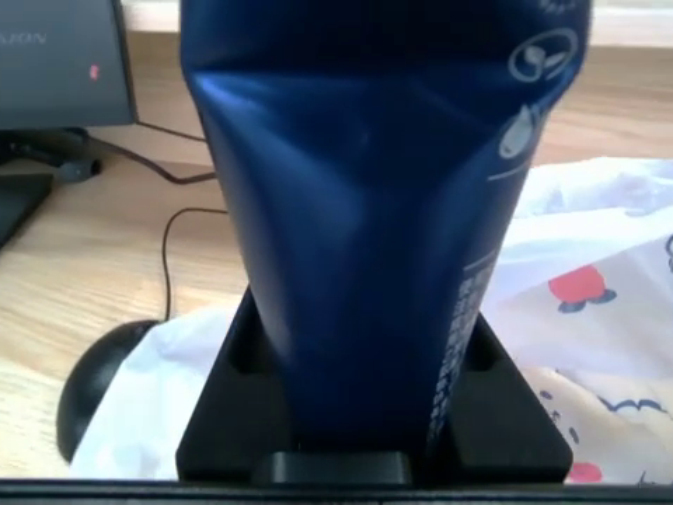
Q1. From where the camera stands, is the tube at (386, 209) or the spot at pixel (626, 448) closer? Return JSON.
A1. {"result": "tube at (386, 209)"}

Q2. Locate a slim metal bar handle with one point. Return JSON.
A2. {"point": null}

